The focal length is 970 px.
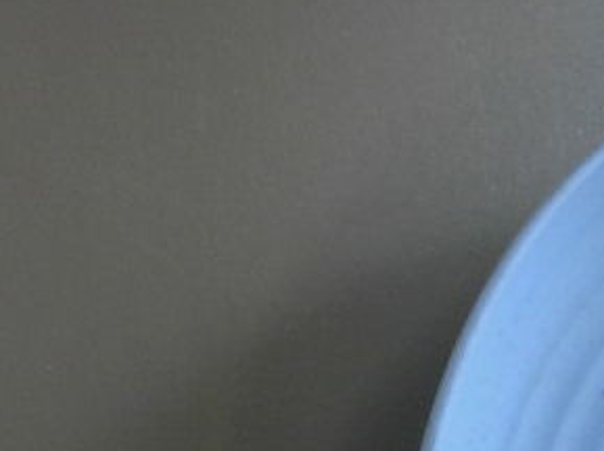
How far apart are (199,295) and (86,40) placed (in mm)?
55

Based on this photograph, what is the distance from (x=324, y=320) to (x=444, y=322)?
24 millimetres

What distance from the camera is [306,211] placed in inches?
7.47

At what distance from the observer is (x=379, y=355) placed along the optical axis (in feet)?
0.602

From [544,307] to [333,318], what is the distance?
0.040 m

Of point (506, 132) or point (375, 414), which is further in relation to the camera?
point (506, 132)

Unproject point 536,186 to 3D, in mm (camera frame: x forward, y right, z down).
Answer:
(200, 49, -8)

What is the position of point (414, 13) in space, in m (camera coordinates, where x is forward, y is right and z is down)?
(0.208, 0.024, -0.045)

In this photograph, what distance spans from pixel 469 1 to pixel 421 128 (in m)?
0.033

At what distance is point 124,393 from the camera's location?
174 millimetres

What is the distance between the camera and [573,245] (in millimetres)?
171

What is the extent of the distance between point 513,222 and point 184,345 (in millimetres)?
71

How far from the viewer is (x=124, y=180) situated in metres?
0.186

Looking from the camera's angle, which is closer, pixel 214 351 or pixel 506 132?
pixel 214 351

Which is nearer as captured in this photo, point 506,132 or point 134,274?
point 134,274

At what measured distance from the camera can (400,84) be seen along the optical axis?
0.202m

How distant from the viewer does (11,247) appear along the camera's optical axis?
17.9 cm

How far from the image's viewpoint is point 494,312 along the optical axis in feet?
0.518

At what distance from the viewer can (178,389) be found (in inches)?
6.92

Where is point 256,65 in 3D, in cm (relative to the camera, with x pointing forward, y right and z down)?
(19.8, -0.9, -3.2)

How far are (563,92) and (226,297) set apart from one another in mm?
86
